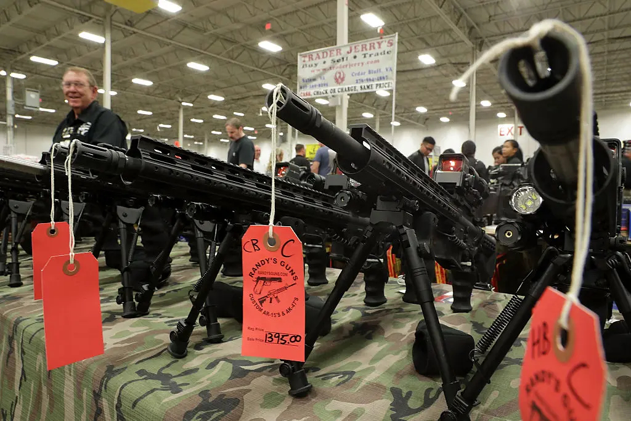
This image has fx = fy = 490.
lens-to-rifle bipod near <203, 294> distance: 0.562 m
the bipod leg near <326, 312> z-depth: 0.506 m
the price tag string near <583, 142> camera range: 0.224 m
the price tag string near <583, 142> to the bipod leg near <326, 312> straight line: 0.331 m
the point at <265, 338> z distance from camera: 0.418 m
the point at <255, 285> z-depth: 0.418 m
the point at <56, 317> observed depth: 0.425 m
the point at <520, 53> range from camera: 0.228 m
